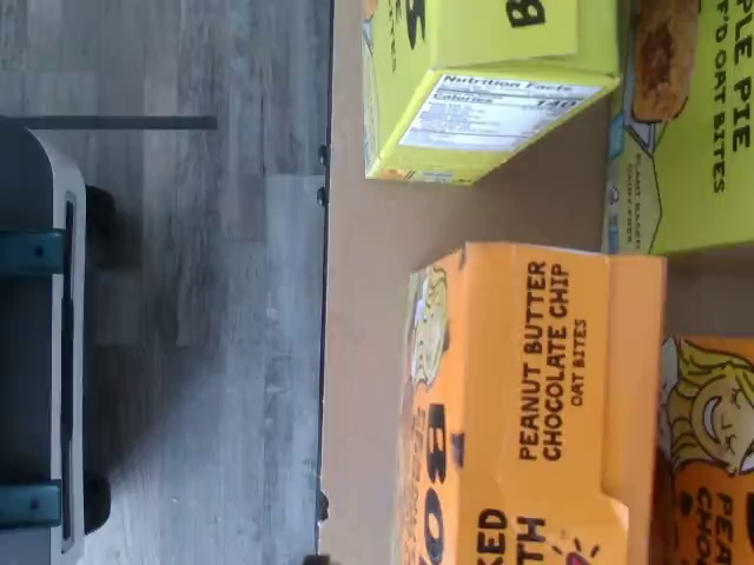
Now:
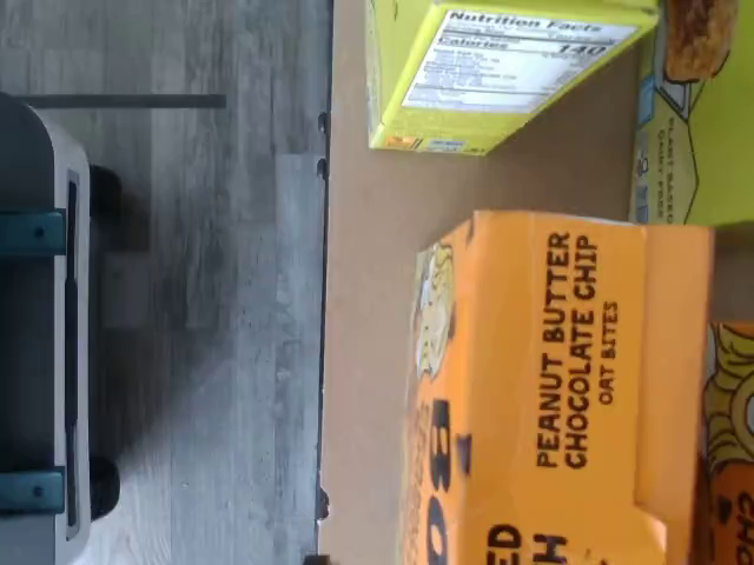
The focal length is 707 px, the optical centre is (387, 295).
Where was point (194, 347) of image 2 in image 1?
[185, 364]
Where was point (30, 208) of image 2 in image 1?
[28, 228]
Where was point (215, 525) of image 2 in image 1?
[204, 540]
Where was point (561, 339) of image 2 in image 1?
[539, 351]
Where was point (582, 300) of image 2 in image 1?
[556, 318]
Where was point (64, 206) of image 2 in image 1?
[62, 226]
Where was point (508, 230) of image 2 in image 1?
[494, 259]
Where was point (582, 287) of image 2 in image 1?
[556, 307]
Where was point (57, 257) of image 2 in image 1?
[55, 275]
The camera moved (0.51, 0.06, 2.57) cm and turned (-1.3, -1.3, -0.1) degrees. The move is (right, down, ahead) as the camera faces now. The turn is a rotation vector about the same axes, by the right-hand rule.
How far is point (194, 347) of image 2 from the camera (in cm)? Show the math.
In image 1: (185, 364)
Lens distortion: small
Without the rotation = (185, 364) rotated by (1.3, 1.3, 0.1) degrees = (203, 347)
Parallax in x = 203 - 194 = 9 px, too small to triangulate
Depth by eye ≈ 99.9 cm
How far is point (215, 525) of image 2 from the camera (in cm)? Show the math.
In image 1: (204, 540)
Lens distortion: small
Without the rotation = (204, 540) rotated by (1.3, 1.3, 0.1) degrees = (222, 521)
Parallax in x = 222 - 215 = 7 px, too small to triangulate
Depth by eye ≈ 99.7 cm
